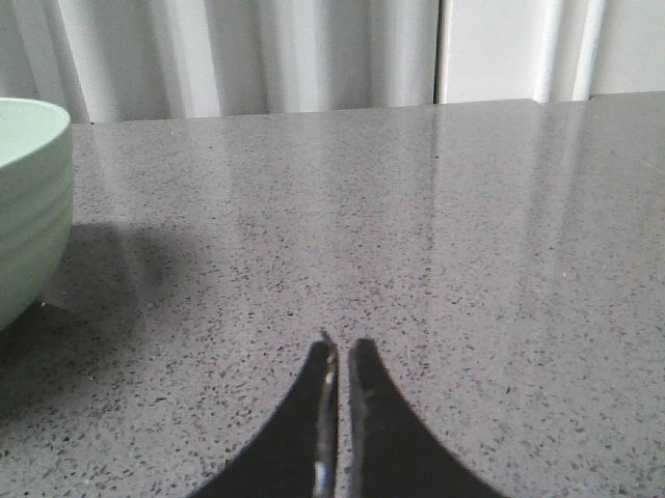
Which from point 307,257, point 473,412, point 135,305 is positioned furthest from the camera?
point 307,257

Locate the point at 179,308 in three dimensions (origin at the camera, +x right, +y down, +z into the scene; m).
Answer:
(-0.084, 0.037, 0.271)

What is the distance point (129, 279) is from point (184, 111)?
408 mm

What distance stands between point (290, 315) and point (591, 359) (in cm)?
14.1

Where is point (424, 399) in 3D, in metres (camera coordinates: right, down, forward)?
(0.036, 0.066, 0.207)

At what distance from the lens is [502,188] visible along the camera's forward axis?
39.9 cm

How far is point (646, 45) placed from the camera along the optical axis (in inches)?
24.87

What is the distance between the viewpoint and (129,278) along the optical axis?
0.301m

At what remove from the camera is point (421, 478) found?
6.5 cm

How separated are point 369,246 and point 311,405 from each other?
0.795 feet

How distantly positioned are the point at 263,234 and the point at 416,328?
5.45 inches

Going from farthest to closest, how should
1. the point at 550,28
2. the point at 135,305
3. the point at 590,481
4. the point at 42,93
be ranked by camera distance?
the point at 42,93 > the point at 550,28 > the point at 135,305 > the point at 590,481

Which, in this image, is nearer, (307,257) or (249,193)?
(307,257)

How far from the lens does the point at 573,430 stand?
0.191 metres

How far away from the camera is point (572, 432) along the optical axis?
0.625 ft

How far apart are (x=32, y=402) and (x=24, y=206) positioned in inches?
3.24

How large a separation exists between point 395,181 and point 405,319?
0.192m

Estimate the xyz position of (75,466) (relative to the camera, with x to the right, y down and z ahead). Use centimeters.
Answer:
(-9.4, 8.2, 18.5)

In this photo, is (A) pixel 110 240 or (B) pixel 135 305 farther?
(A) pixel 110 240

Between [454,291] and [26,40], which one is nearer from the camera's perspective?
[454,291]

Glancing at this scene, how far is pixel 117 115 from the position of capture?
0.647 m

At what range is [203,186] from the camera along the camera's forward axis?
0.429 meters

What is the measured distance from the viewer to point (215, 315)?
26.4 cm
